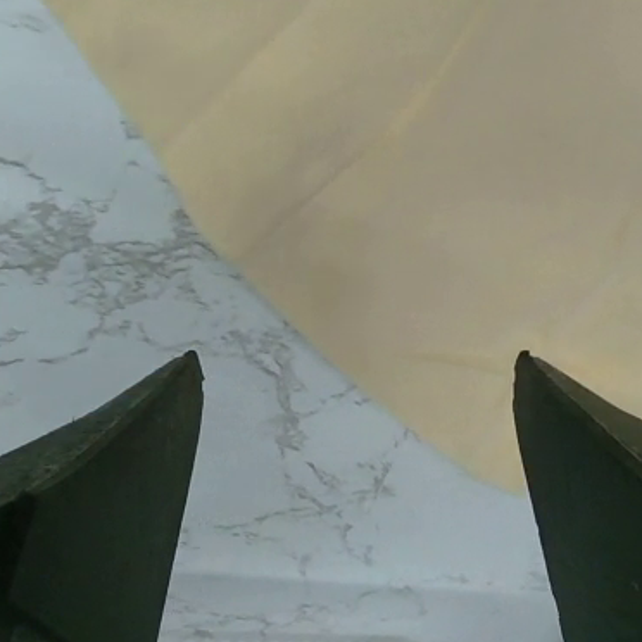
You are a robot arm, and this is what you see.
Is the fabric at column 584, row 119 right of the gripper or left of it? Right.
